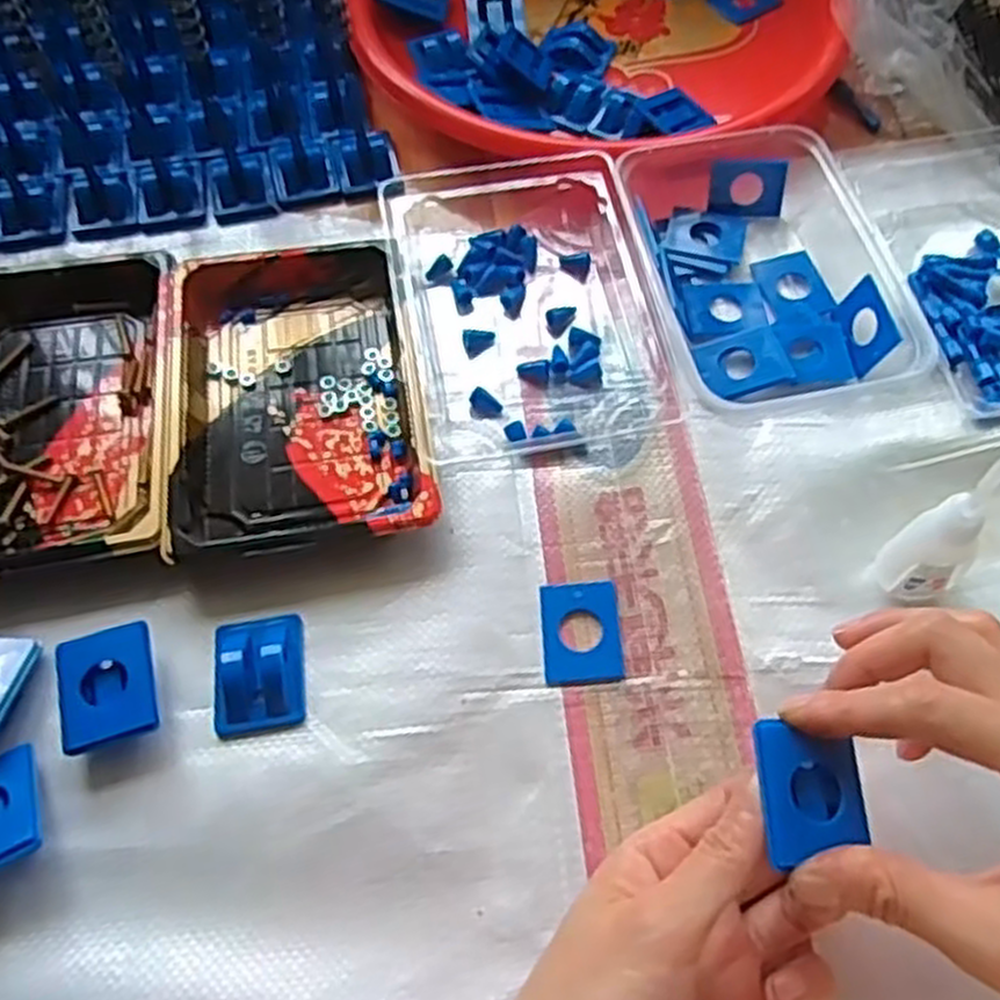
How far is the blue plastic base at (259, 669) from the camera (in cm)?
36.1
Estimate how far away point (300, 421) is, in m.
0.410
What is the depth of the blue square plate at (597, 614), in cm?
37.5
